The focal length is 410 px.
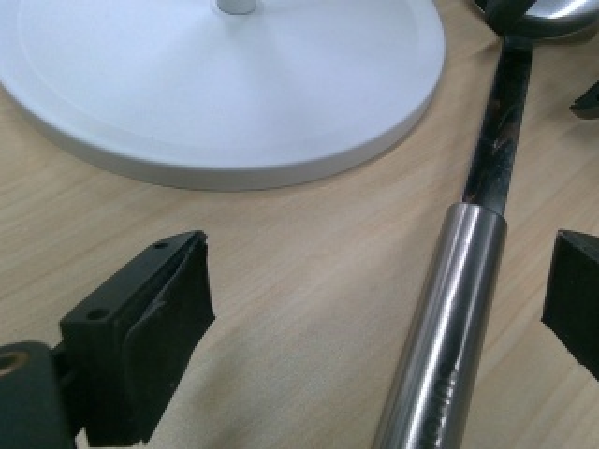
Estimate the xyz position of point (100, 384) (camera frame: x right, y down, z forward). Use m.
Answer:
(-0.030, 0.025, 0.065)

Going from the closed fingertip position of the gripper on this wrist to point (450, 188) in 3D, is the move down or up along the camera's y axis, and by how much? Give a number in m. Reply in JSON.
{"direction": "up", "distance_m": 0.023}

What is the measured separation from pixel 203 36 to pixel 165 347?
0.509 feet

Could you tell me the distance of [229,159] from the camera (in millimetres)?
150

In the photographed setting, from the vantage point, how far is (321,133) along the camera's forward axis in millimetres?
161

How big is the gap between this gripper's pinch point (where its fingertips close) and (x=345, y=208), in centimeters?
4.5

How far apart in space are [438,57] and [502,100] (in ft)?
0.121

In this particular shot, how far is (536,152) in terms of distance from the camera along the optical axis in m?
0.177

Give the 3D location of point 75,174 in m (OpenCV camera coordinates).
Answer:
(-0.082, -0.018, 0.157)

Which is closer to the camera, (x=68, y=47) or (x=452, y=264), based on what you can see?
(x=452, y=264)

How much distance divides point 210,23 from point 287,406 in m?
0.168

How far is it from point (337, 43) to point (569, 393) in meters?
0.171

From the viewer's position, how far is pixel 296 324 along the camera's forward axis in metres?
0.131

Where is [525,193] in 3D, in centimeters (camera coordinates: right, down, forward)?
(9.6, -1.3, 16.4)

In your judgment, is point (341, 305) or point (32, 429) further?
point (341, 305)

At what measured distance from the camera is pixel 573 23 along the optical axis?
21.8 cm

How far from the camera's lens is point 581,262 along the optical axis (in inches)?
3.01

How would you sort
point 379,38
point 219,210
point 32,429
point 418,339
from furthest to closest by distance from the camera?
point 379,38 → point 219,210 → point 418,339 → point 32,429

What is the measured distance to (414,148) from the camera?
173mm

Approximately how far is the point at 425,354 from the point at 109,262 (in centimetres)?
10.6

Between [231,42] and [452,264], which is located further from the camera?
[231,42]

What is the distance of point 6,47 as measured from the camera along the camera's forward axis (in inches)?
6.80

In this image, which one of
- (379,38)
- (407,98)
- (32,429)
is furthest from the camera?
(379,38)

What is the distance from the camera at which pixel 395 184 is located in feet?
0.534

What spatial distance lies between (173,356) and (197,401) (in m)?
0.047

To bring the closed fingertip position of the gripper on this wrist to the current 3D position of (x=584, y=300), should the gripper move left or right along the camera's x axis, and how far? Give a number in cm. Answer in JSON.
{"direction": "right", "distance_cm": 3.7}

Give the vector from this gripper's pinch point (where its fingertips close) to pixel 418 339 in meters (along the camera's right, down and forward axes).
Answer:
(0.017, 0.029, 0.013)
